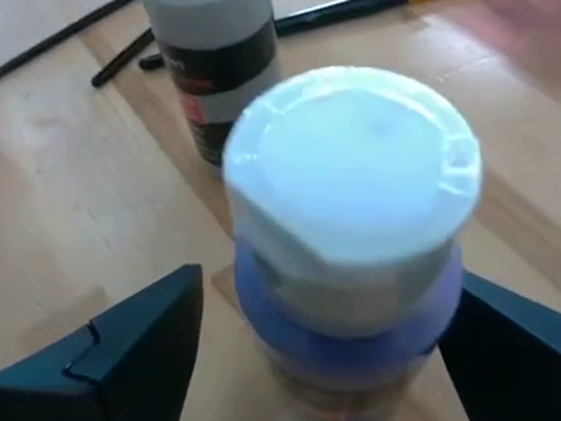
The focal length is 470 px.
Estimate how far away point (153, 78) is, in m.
0.21
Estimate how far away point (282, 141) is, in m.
0.06
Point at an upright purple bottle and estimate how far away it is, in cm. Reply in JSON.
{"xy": [350, 260], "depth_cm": 5.3}
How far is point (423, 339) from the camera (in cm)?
7.4
